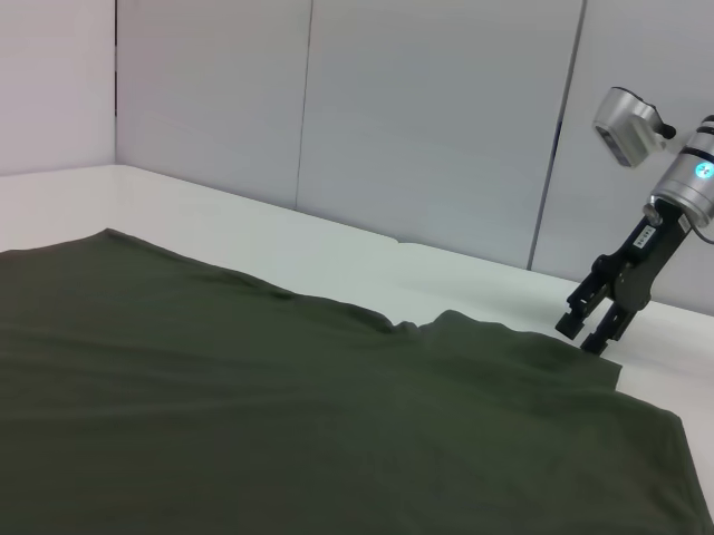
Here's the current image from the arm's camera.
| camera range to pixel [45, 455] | 41.0 centimeters |
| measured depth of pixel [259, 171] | 107.2 centimeters |
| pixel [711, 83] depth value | 74.5 centimeters |
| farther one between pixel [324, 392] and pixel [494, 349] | Pixel [494, 349] |
